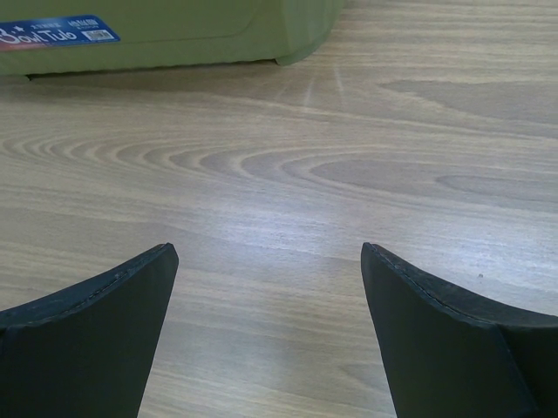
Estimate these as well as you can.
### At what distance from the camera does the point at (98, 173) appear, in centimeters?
About 29.5 cm from the camera.

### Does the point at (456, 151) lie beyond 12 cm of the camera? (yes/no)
Yes.

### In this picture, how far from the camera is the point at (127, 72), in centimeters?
Looks like 30.6 cm.

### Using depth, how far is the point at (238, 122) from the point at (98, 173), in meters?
Estimated: 0.131 m.

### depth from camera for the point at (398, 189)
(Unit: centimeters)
It's roughly 25.9 cm from the lens.

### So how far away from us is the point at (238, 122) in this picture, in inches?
11.2 in from the camera.

